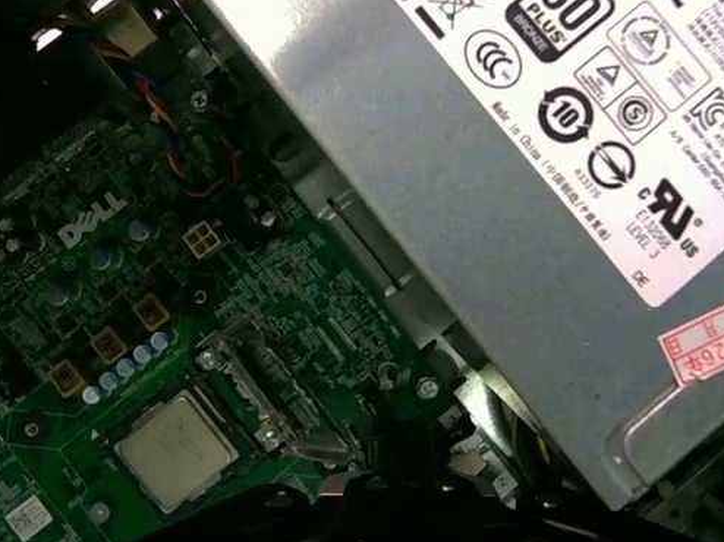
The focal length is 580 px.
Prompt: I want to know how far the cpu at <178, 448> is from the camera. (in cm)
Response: 20.0

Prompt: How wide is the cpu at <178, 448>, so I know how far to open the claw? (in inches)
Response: 1.3

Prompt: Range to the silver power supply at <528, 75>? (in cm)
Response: 7.0

